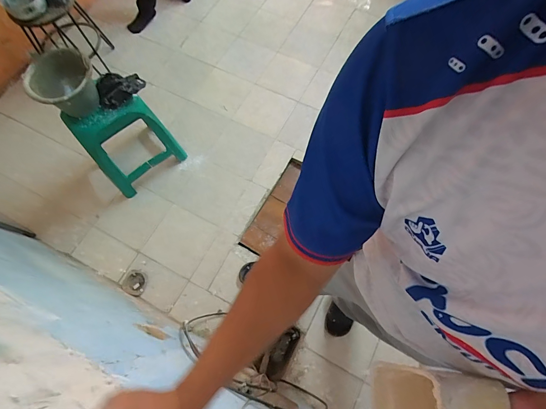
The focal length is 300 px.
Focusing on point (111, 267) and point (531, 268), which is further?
point (111, 267)

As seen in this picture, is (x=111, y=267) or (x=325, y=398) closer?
(x=325, y=398)

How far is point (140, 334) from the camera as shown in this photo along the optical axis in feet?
3.159

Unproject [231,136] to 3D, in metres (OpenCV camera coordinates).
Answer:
(-0.258, -0.428, 1.874)

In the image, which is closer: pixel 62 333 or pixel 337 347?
pixel 62 333

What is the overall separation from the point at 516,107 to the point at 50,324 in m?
0.882

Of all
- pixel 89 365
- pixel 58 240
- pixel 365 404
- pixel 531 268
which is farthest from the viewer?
pixel 58 240

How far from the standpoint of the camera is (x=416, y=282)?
0.346 m

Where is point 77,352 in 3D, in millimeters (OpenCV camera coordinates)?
(-400, 303, 613)

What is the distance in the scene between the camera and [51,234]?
1.649m

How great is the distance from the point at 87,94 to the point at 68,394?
115.6 cm

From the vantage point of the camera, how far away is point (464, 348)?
34.2 centimetres

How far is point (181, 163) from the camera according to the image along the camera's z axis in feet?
5.714

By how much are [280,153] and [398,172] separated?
156.1 cm

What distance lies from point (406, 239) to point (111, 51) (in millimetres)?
2473

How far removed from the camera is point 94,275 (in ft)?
4.830

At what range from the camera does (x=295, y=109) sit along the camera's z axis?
5.937 feet

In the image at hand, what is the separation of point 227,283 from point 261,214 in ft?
1.312

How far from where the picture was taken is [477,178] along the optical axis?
195 mm

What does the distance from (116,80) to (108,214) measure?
0.699 meters

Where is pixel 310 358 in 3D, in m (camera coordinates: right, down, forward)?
(0.164, 0.679, 1.319)

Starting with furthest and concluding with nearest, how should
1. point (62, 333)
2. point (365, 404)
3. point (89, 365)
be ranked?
point (365, 404) → point (62, 333) → point (89, 365)

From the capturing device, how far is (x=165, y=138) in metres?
1.585
